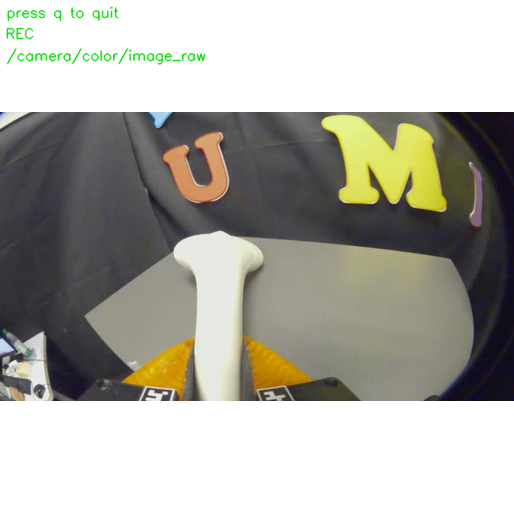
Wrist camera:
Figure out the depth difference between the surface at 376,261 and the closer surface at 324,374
~5.1 inches
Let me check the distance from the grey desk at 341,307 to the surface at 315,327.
~1.7 inches
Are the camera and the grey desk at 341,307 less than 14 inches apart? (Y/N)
Y
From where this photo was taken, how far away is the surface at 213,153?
~21.2 inches
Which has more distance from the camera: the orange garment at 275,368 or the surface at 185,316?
the surface at 185,316
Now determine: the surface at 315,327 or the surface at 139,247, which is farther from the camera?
the surface at 139,247
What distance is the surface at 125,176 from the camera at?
~24.8 inches
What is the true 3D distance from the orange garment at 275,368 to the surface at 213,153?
~26.0 inches
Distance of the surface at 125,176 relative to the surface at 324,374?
~37.8 inches
